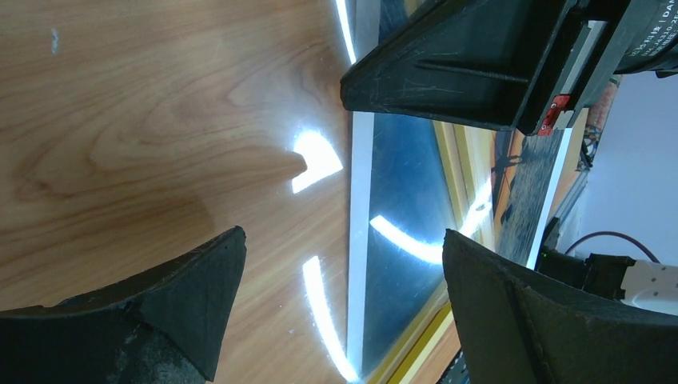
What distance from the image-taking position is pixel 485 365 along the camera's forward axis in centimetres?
10.4

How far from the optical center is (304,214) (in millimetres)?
193

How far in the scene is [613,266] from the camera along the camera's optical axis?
1.574 ft

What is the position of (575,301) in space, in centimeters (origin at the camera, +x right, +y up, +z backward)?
(5.1, -2.4, -7.6)

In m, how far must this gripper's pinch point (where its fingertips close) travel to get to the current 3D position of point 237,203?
0.052

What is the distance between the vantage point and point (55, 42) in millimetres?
104

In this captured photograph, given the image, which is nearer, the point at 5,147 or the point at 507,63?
the point at 5,147

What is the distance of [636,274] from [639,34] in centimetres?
44.0

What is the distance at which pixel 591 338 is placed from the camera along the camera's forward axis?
0.060 m

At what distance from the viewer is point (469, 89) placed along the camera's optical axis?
6.26 inches

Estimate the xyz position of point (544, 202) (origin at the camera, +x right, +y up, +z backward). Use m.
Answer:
(0.227, -0.008, -0.393)

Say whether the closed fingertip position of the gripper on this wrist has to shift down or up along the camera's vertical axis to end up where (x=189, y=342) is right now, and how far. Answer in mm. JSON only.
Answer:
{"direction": "down", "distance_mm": 24}

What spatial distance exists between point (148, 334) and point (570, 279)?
59.6 cm

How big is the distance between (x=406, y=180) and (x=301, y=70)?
0.366ft

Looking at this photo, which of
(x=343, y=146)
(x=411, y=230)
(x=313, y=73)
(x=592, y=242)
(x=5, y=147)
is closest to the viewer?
(x=5, y=147)

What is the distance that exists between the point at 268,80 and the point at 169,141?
0.052 m

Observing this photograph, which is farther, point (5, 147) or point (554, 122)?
point (554, 122)

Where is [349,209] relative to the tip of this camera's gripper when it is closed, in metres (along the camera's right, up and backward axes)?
(0.004, 0.009, -0.069)

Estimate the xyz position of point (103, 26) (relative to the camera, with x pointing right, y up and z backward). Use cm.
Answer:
(-7.9, 5.5, -11.2)

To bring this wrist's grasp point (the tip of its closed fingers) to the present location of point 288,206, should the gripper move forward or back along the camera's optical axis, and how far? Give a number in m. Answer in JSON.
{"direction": "forward", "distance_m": 0.034}

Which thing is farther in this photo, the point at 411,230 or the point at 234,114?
the point at 411,230

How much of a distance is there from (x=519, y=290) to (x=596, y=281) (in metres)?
0.524

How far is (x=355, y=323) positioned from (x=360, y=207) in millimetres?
91

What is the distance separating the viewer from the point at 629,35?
128mm

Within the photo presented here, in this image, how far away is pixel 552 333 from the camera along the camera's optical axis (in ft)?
0.234

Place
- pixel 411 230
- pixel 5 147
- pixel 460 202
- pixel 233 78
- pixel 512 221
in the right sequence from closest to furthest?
pixel 5 147, pixel 233 78, pixel 411 230, pixel 460 202, pixel 512 221

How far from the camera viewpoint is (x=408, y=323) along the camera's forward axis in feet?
0.998
